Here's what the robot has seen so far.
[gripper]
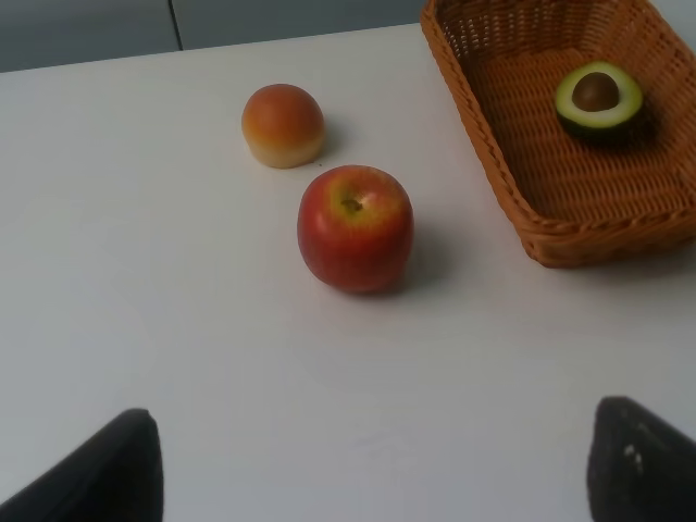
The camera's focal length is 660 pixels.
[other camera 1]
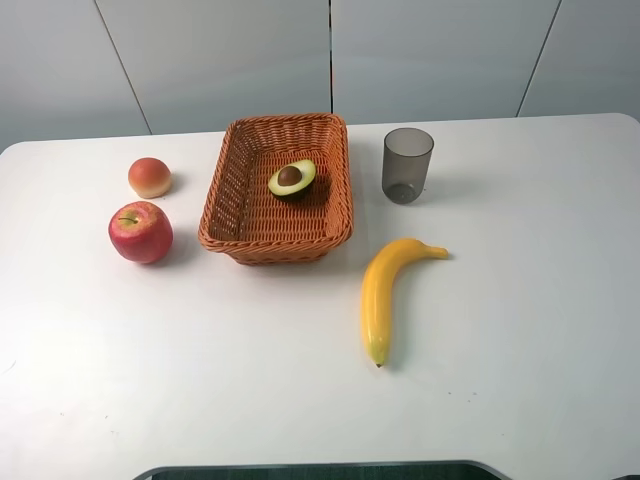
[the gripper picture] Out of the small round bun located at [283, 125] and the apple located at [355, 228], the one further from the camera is the small round bun.
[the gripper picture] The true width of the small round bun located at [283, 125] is 6.7cm.
